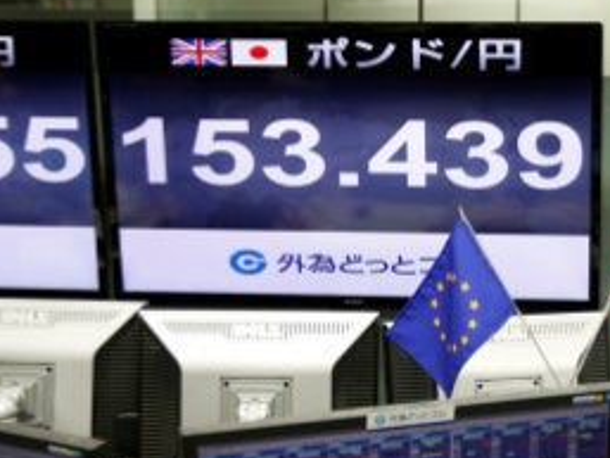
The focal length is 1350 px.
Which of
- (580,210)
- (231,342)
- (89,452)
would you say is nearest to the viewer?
(89,452)

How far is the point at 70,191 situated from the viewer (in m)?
3.77

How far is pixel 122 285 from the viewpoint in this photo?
3.82 m

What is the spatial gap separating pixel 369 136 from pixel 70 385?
4.39 feet

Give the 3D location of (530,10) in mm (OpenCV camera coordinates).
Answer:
(847, -821, 5021)

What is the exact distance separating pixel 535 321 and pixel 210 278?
55.3 inches

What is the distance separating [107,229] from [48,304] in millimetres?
1167

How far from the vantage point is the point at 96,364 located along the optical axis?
2.55 meters

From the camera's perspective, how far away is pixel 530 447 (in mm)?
2108

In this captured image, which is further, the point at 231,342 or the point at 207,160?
the point at 207,160

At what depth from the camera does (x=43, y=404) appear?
255 cm

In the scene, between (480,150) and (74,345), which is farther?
(480,150)

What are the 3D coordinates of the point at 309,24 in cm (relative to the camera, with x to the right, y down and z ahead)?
(1, -54, 355)

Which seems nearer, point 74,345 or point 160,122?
point 74,345

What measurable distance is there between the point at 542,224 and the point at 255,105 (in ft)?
2.72

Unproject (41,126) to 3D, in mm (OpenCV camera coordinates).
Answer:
(-717, -280, 3750)

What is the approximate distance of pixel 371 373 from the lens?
2.52 metres

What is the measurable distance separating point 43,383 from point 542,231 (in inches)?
59.9

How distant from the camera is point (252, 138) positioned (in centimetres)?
366

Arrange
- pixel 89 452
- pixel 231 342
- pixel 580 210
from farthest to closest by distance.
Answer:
pixel 580 210 > pixel 231 342 > pixel 89 452

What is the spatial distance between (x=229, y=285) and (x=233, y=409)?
1.33m

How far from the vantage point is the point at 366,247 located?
12.1 feet

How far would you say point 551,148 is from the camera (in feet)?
11.5
